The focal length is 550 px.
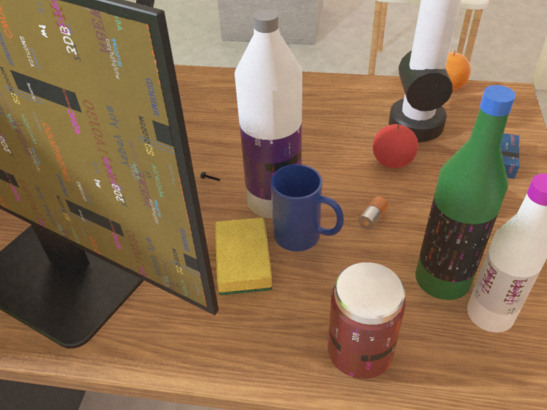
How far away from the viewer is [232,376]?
66.9 cm

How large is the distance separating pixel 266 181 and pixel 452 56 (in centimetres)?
48.8

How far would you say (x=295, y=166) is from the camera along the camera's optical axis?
777 mm

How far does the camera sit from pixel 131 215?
0.55 m

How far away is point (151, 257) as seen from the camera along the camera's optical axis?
1.935 ft

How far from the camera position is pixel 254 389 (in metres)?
0.66

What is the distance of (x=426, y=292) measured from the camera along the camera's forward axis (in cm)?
74.6

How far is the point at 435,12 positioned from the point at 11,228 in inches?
28.66

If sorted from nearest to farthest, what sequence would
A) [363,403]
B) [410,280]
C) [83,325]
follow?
[363,403] → [83,325] → [410,280]

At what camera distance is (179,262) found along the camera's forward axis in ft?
1.85

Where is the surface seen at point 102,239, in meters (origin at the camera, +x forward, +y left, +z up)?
(0.624, 0.194, -0.039)

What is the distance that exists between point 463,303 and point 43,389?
3.324 feet

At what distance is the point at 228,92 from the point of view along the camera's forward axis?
110.2 cm

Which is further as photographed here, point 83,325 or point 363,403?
point 83,325

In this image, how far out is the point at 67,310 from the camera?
733 mm

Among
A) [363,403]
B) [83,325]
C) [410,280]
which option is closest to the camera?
[363,403]

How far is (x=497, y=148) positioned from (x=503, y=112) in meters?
0.05

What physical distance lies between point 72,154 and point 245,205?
37.8 centimetres

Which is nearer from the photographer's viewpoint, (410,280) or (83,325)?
(83,325)

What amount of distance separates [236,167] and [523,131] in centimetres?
51.7

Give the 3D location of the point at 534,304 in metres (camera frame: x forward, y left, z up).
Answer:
(0.727, -0.346, -0.132)

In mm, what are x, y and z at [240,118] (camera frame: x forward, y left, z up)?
(755, 46, 118)

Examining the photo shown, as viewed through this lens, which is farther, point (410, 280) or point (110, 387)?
point (410, 280)
